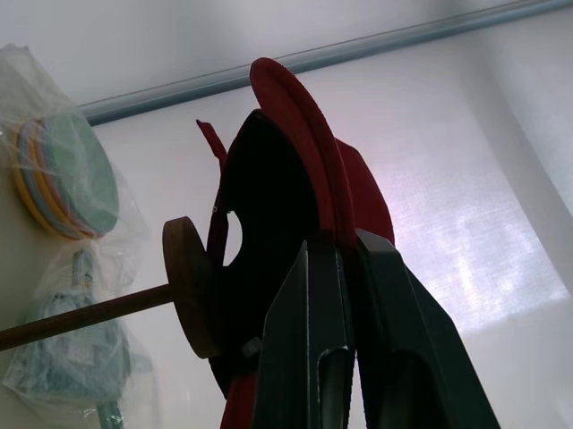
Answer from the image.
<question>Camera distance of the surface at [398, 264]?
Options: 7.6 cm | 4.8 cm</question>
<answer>7.6 cm</answer>
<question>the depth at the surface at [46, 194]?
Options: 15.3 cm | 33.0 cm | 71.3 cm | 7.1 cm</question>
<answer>33.0 cm</answer>
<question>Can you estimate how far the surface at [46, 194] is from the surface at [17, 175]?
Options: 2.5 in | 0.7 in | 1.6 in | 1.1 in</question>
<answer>1.1 in</answer>
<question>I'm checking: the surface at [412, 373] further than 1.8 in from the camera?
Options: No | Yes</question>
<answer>Yes</answer>
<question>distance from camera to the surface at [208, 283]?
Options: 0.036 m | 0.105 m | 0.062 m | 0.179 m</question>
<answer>0.179 m</answer>
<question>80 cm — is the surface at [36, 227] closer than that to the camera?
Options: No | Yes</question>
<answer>Yes</answer>
